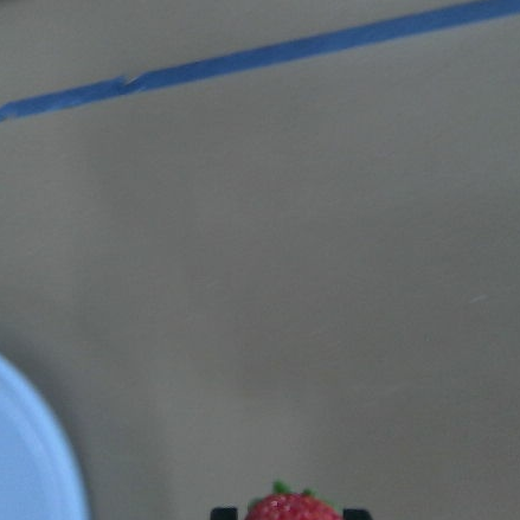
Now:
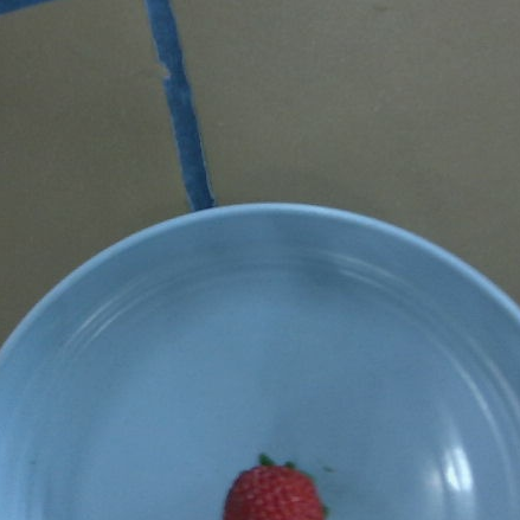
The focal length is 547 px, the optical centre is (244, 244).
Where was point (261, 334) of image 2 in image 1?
out of view
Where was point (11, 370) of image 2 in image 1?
out of view
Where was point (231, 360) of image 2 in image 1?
out of view
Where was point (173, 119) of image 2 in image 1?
out of view
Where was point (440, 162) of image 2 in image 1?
[59, 297]
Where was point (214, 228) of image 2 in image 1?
out of view
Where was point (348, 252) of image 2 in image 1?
out of view
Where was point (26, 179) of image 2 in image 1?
out of view
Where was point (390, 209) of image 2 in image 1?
[24, 324]
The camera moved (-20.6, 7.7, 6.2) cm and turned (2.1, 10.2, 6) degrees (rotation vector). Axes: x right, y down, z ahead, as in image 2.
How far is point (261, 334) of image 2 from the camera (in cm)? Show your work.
Same point in image 1: out of view, so can't triangulate
Estimated depth ≈ 18.7 cm
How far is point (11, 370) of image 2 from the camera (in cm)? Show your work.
Same point in image 1: out of view, so can't triangulate
Estimated depth ≈ 17.3 cm
